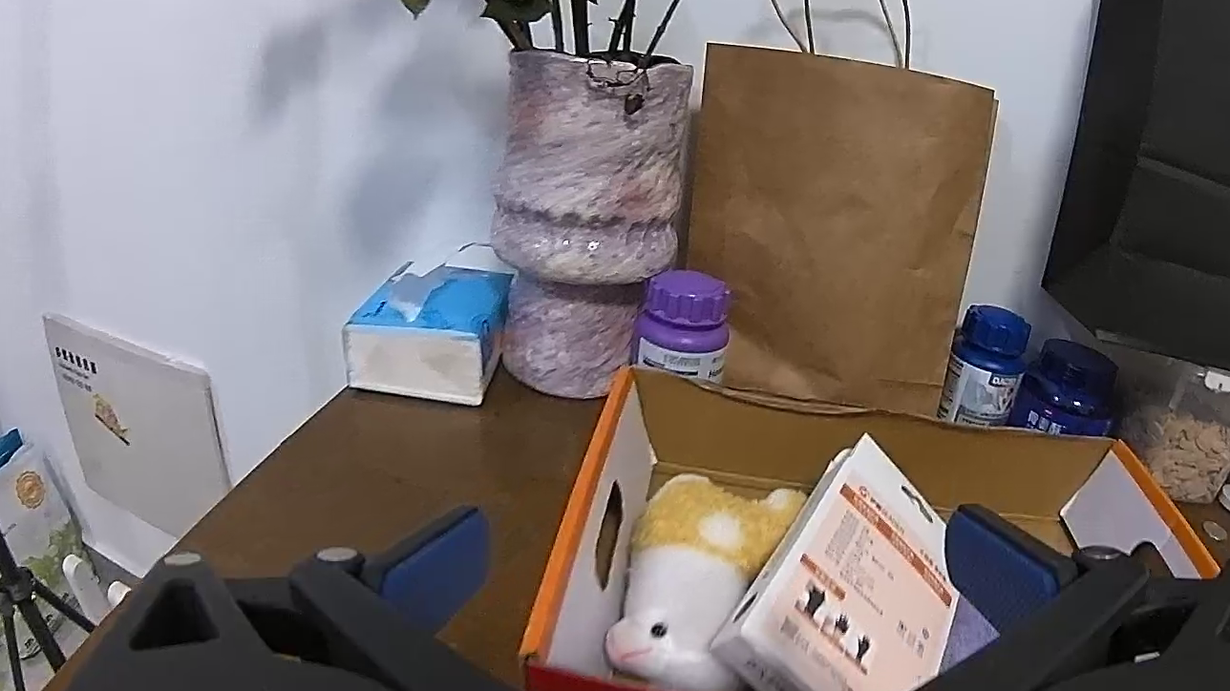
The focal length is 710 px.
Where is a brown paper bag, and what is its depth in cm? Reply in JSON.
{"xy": [837, 187], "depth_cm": 47.6}
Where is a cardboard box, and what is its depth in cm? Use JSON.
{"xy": [1076, 492], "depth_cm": 44.3}
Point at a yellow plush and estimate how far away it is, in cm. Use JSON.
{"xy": [705, 540], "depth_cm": 31.4}
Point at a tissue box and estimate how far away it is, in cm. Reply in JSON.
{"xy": [424, 338], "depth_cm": 45.9}
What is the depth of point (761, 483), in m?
0.446
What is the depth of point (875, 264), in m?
0.484
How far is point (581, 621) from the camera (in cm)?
26.2
